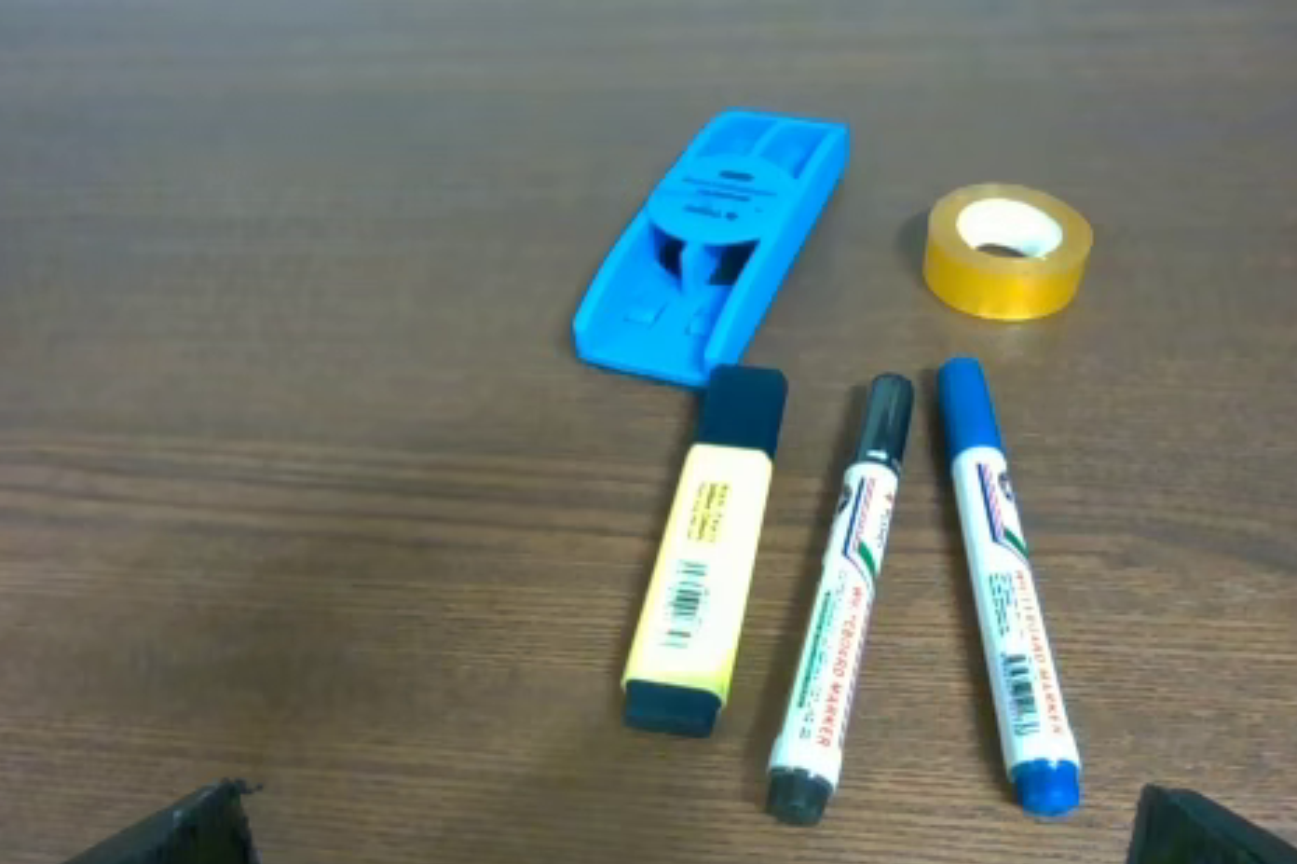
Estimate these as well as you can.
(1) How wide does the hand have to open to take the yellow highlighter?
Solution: About 2.4cm across.
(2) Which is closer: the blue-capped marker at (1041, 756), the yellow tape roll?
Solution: That would be the blue-capped marker.
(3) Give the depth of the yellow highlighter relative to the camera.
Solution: Estimated at 22.1cm.
